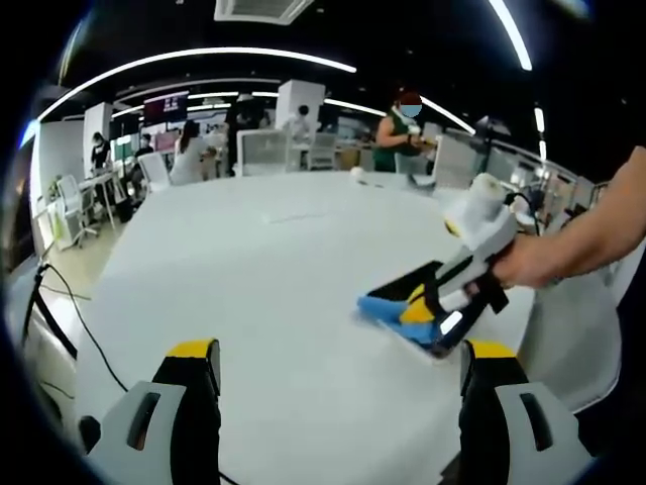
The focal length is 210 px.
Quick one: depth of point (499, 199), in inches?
Point (499, 199) sits about 6.4 inches away.

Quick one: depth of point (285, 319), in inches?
Point (285, 319) sits about 11.0 inches away.

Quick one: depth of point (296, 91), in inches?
Point (296, 91) sits about 180.9 inches away.

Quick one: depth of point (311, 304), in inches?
Point (311, 304) sits about 12.2 inches away.

